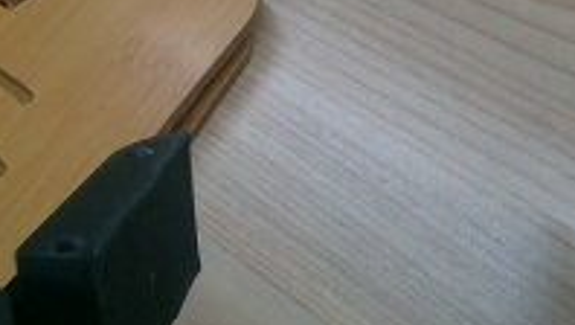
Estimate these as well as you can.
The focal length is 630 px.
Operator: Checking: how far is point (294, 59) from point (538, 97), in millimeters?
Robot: 55 mm
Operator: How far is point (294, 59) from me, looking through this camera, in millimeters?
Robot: 146 mm
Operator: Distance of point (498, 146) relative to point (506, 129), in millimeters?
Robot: 4 mm
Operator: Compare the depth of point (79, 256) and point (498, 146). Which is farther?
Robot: Point (498, 146)
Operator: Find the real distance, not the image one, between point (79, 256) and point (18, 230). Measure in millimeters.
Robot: 78 mm
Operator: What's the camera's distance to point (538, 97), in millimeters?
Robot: 131 mm
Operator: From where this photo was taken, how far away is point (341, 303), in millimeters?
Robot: 125 mm
